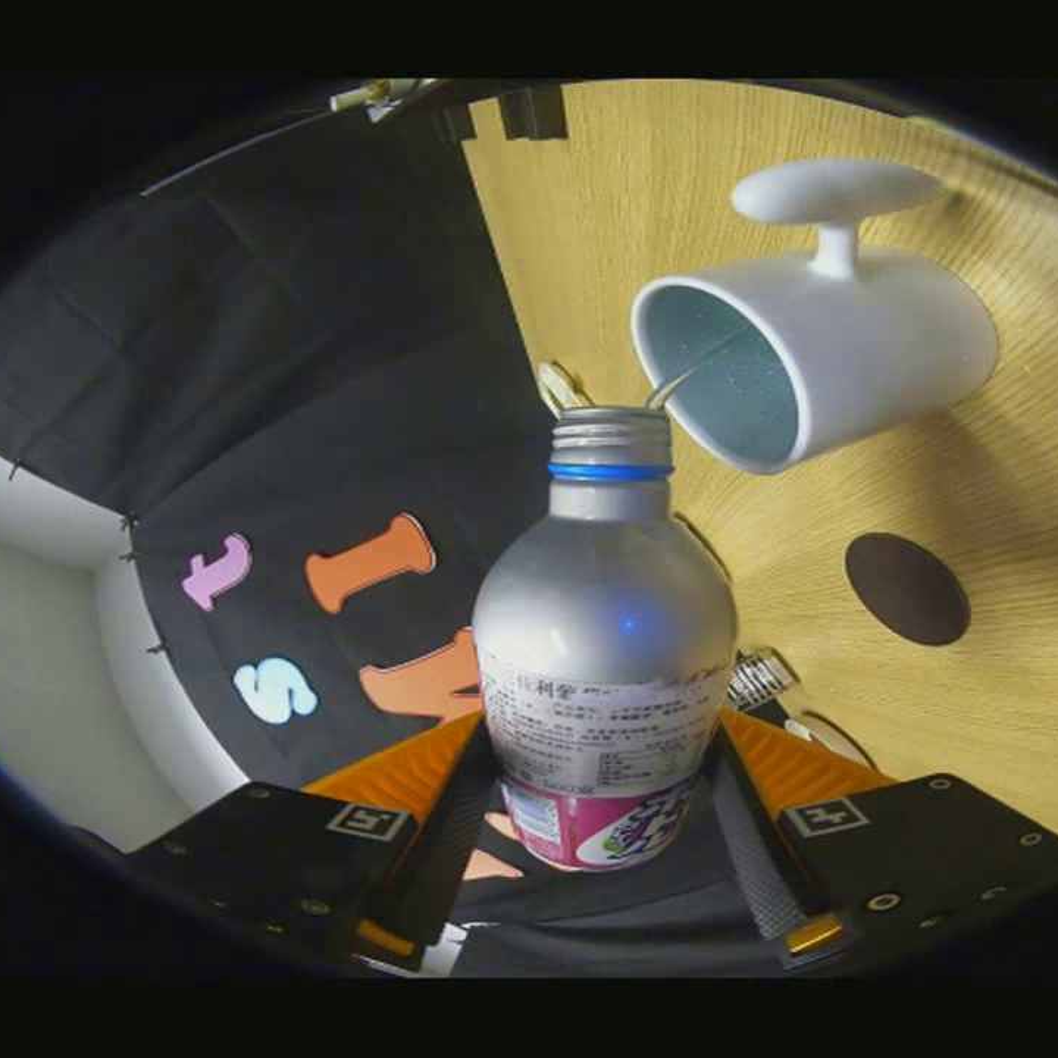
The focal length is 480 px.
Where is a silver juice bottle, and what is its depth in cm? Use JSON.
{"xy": [607, 604], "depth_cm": 9.0}
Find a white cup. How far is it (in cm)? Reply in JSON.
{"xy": [848, 328], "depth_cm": 7.5}
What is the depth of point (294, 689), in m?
0.659
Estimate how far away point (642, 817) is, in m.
0.107
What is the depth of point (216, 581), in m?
0.661
